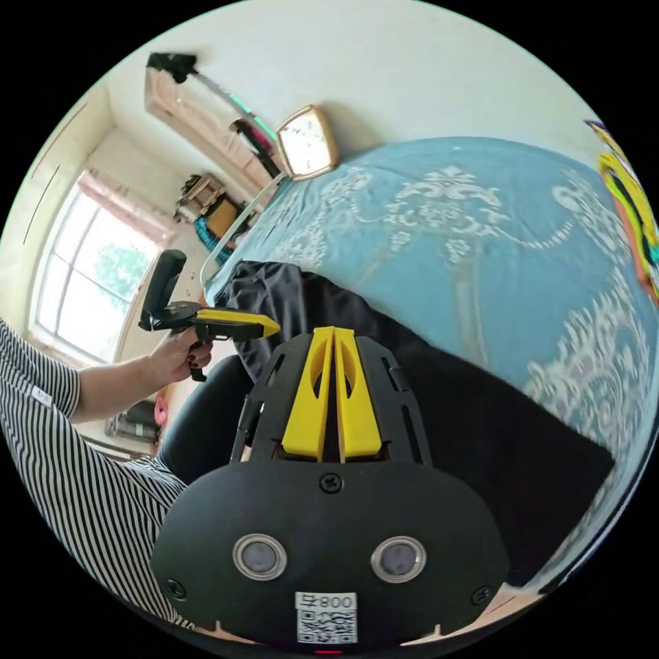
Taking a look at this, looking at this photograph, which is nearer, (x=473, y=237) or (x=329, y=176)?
(x=473, y=237)

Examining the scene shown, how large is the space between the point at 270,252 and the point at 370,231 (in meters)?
0.43

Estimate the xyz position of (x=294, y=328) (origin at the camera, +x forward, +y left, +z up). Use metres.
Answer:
(0.387, 0.077, 0.015)

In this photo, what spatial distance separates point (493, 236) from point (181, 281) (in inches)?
143.18

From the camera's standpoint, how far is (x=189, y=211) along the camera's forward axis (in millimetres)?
1608

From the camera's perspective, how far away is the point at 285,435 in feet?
0.20

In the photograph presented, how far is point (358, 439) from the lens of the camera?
0.203ft

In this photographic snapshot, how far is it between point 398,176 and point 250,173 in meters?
1.90

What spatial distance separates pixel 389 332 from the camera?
28.8 centimetres

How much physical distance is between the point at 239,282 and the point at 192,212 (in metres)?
2.11

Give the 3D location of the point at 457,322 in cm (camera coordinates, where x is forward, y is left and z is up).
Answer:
(23.8, -17.6, 1.9)

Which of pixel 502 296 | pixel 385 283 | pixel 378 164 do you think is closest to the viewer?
pixel 502 296

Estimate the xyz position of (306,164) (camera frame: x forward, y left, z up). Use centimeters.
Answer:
(83.1, 14.9, 96.5)

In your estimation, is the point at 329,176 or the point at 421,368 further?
the point at 329,176

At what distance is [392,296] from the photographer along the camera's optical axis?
315 millimetres

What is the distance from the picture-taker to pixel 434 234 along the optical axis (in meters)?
0.32

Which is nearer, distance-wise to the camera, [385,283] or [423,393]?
[423,393]

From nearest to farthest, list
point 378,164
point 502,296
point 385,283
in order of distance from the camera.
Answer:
point 502,296 < point 385,283 < point 378,164

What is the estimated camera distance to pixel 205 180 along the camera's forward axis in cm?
152.2

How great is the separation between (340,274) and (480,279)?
0.908ft

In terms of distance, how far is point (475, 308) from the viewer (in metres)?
0.23

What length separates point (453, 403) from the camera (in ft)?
0.66

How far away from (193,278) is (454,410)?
3.63 meters
